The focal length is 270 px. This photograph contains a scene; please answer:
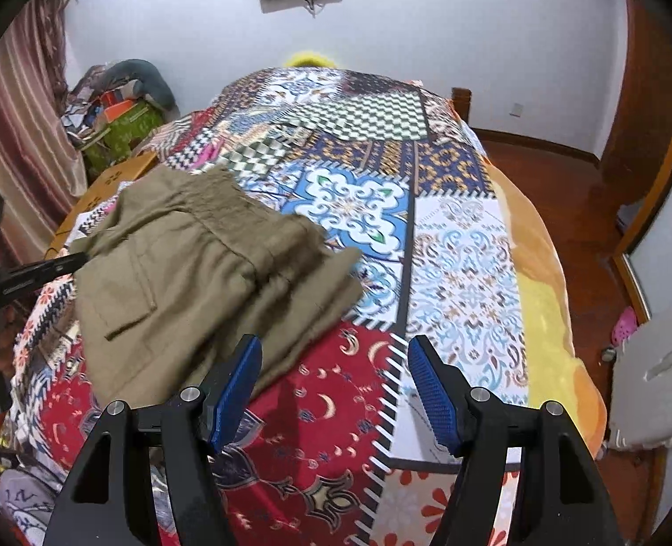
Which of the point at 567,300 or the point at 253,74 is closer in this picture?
the point at 567,300

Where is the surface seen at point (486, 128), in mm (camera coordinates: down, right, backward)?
(-913, 951, -1356)

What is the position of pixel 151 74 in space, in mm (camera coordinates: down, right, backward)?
(-1173, -1082, -997)

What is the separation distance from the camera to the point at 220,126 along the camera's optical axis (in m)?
0.495

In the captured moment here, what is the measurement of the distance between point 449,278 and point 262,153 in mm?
308

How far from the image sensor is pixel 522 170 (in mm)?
1225

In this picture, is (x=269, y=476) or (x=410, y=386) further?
(x=410, y=386)

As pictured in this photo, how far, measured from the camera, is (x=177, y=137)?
0.817m

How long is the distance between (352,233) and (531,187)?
1.418m

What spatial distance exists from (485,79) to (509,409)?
1.735m

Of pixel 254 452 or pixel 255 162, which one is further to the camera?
pixel 255 162

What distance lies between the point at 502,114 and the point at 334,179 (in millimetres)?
1648

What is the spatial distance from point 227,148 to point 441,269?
41.1cm

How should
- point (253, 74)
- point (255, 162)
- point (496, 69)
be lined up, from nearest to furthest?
point (255, 162), point (253, 74), point (496, 69)

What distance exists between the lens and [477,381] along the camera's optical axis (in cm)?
15.8

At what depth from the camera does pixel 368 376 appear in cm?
16.6

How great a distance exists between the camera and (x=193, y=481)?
41mm

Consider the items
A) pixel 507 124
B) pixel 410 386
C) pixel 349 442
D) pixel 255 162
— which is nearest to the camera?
pixel 349 442

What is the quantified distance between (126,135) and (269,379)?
5.491 feet

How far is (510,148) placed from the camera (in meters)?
1.359

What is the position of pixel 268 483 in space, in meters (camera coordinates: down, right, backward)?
(0.103, -0.032, -0.101)

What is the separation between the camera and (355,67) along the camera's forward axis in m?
1.157

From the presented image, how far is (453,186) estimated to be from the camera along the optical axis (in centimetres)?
28.5
